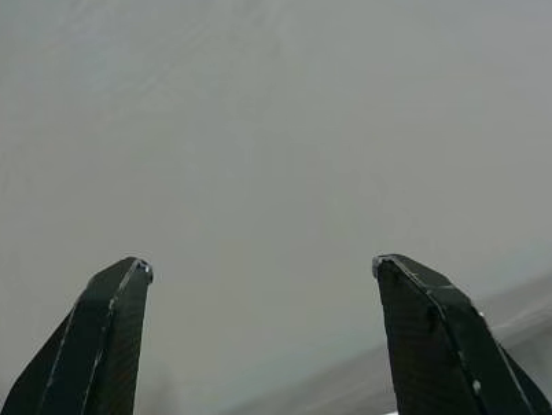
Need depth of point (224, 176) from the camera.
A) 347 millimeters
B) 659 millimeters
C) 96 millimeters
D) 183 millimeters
A)
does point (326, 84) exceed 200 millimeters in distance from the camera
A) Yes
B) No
A)
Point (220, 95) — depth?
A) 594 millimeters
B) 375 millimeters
B)
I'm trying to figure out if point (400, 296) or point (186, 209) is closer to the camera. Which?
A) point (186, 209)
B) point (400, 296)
B)
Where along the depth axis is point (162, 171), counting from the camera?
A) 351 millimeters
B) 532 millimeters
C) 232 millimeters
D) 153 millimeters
A)
